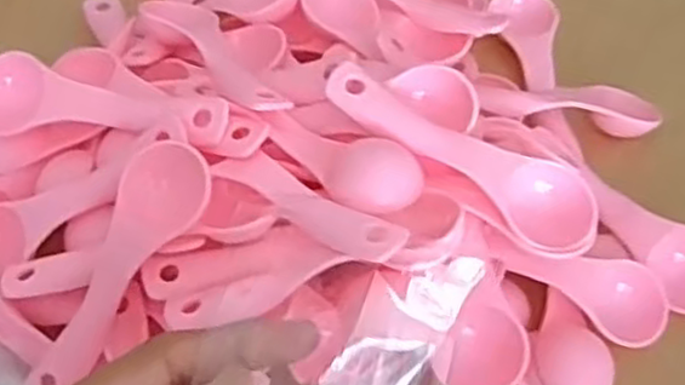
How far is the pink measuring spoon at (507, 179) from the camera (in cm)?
30.9
